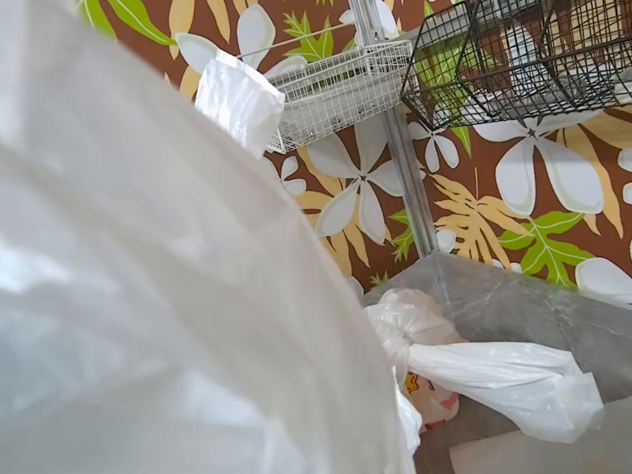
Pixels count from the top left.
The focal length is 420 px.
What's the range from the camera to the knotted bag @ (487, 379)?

That's 29.7 centimeters.

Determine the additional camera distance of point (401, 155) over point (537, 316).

That's about 30.9 centimeters.

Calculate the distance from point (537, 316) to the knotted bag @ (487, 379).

About 32.6 centimeters, straight-line.

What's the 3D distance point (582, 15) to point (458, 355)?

Roughly 39.3 centimeters.

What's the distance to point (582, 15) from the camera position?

Roughly 45.4 centimeters from the viewpoint.

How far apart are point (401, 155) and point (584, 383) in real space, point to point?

About 68.0 centimeters.

